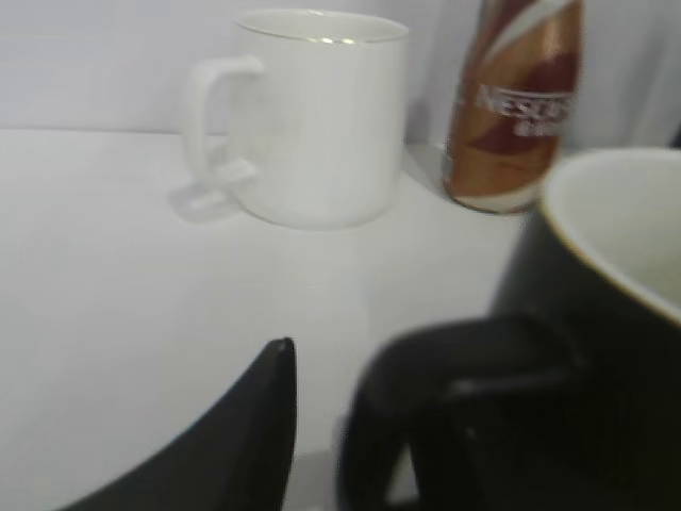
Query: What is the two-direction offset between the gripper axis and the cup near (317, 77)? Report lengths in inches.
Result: left by 0.5 in and up by 2.4 in
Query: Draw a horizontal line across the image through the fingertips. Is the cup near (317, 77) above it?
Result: yes
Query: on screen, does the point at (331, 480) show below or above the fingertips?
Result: below
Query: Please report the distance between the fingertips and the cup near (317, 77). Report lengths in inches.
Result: 5.5 in
